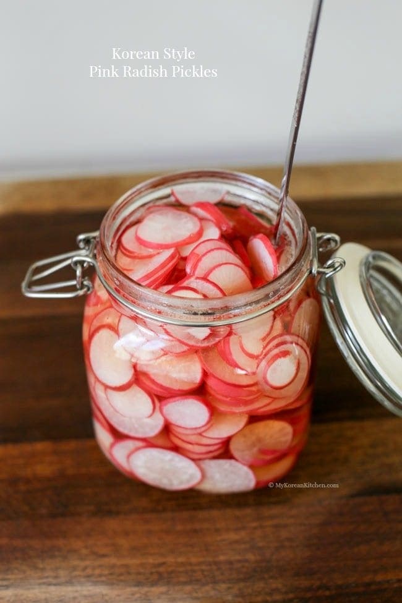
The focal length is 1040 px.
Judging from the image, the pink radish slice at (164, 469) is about 3.6 cm long.
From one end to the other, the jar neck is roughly 9.5 cm.
